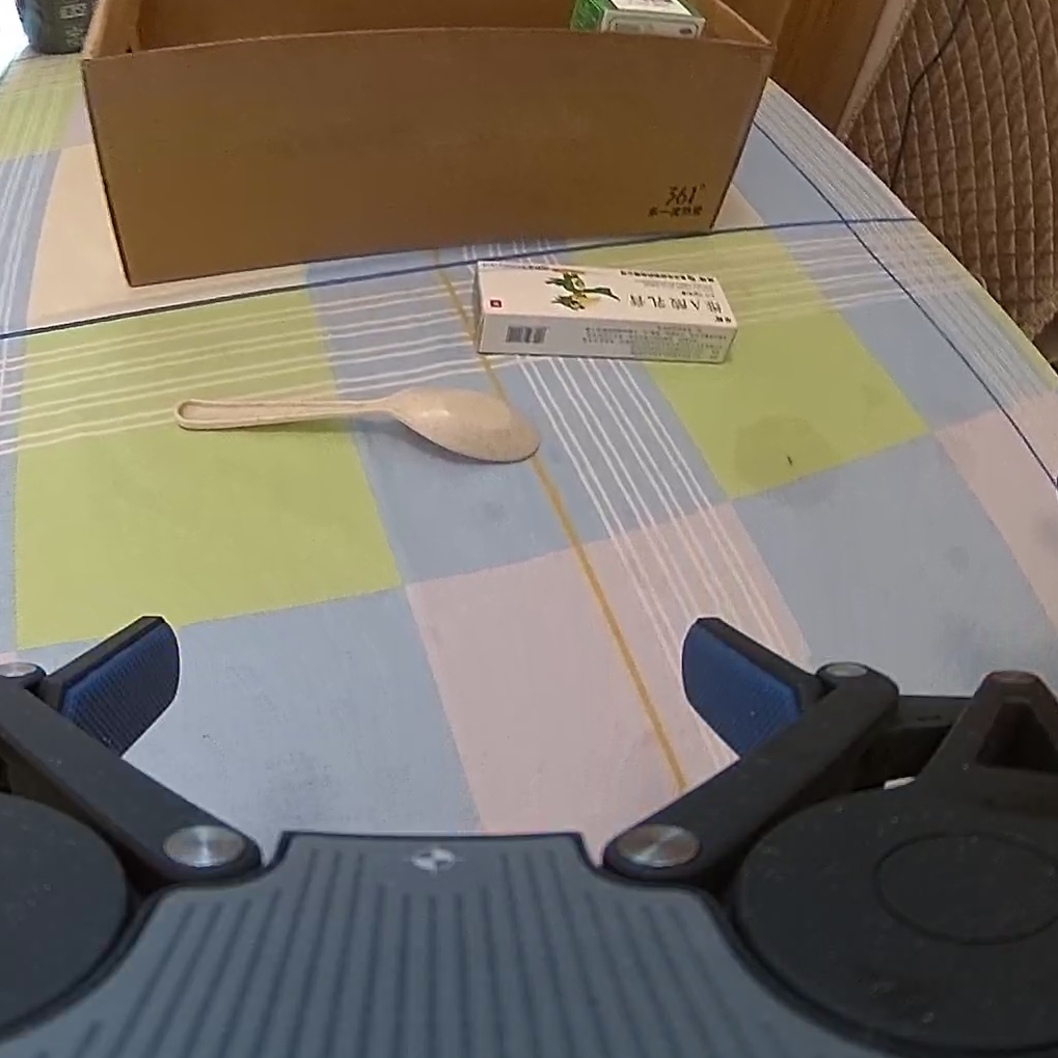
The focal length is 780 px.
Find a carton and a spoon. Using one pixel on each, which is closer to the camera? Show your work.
Carton: pixel (604, 312), depth ≈ 34.9 cm
Spoon: pixel (396, 406), depth ≈ 31.5 cm
Depths: 31.5 < 34.9
Answer: spoon
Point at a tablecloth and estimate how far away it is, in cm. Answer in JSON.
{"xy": [199, 524], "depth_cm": 29.1}
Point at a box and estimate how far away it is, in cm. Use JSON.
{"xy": [417, 192], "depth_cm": 36.9}
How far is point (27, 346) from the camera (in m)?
0.34
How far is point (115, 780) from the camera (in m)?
0.07
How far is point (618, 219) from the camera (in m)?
0.41
